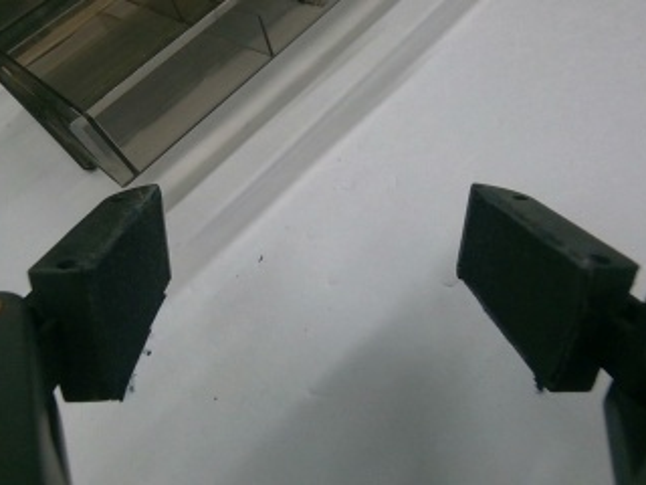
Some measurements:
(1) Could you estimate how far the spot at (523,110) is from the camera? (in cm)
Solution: 16.7
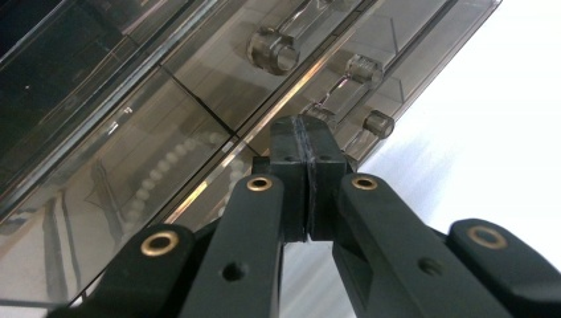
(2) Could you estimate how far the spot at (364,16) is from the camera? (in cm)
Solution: 9.8
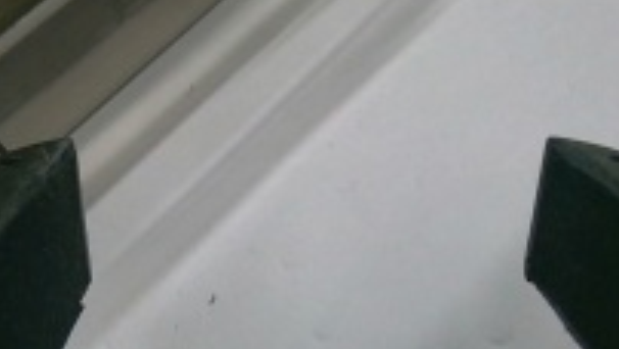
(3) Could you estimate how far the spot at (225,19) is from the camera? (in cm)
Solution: 23.2
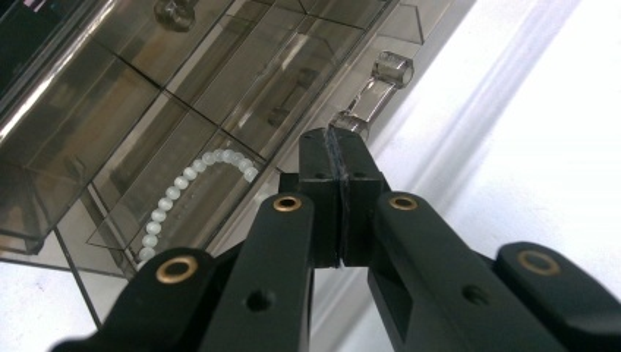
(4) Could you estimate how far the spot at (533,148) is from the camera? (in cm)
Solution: 12.0
